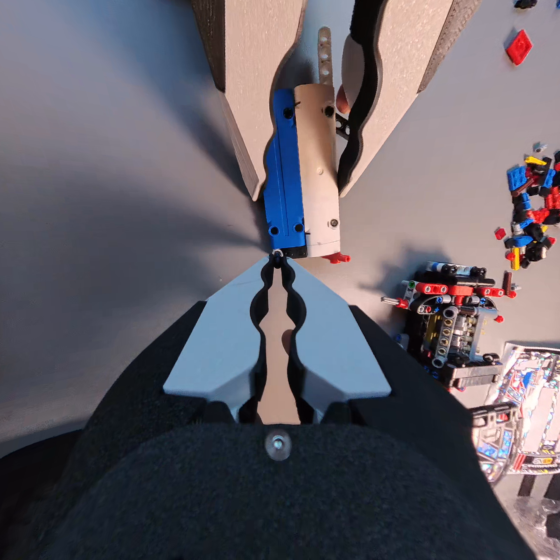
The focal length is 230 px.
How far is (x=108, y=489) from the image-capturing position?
0.043m

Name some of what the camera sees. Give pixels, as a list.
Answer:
- small black pin (277,260)

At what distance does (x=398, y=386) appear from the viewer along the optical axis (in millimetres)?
65

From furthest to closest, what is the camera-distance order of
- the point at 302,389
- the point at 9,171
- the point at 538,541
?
the point at 538,541, the point at 9,171, the point at 302,389

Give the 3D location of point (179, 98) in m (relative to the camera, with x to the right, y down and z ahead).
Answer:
(-0.057, -0.103, 0.134)

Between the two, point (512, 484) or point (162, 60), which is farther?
point (512, 484)

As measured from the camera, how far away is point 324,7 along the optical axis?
14.5 centimetres

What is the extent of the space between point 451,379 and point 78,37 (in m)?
0.299

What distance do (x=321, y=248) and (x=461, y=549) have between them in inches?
5.32

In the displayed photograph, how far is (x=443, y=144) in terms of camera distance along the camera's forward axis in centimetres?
18.8

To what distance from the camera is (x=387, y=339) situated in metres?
0.079

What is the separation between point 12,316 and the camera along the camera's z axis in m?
0.132

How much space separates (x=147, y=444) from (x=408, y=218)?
0.214 meters

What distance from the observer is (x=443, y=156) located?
0.625ft

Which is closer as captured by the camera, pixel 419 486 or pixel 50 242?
pixel 419 486

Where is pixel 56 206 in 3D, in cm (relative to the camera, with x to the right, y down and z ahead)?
(-12.2, -4.0, 12.8)

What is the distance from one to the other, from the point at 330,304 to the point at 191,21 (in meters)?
0.169

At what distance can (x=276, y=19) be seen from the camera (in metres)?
0.077
